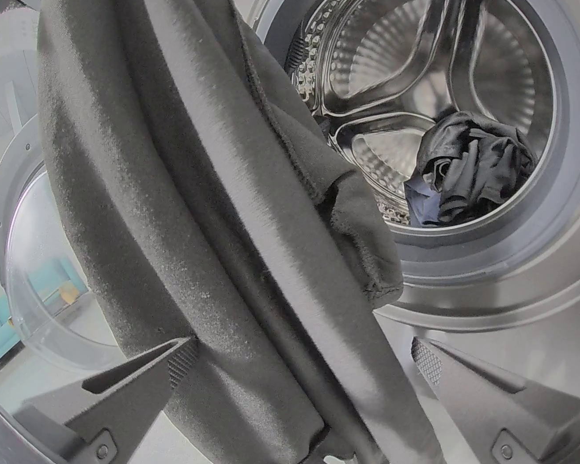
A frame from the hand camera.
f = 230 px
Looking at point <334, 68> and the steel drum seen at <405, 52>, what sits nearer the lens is the steel drum seen at <405, 52>.
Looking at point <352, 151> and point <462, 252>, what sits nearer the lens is point <462, 252>.
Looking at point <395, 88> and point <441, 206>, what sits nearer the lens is point <441, 206>.
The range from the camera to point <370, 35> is 345 mm.
